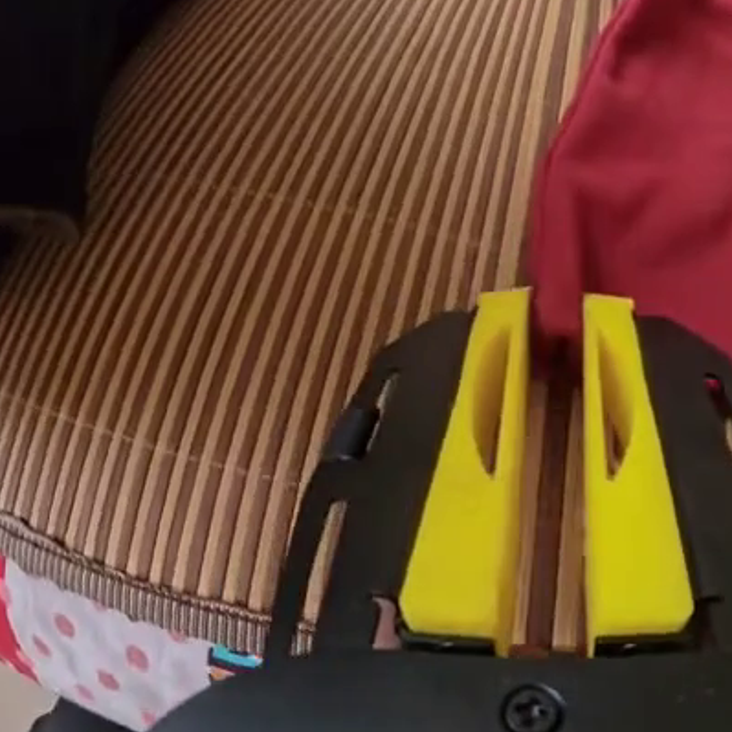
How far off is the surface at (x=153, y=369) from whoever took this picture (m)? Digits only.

0.182

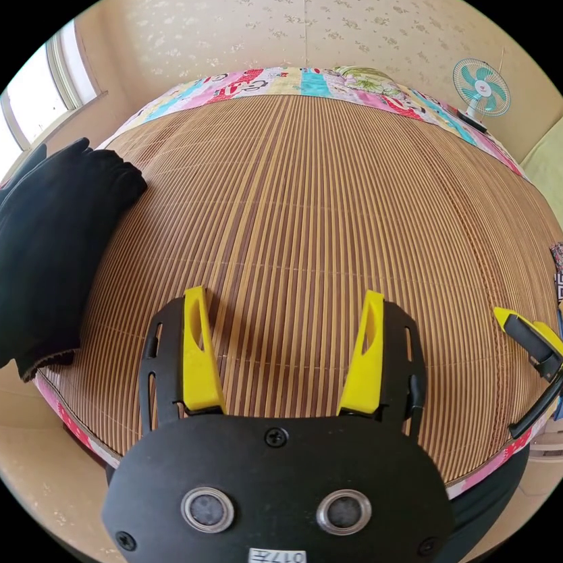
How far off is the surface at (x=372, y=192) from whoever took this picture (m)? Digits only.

0.239

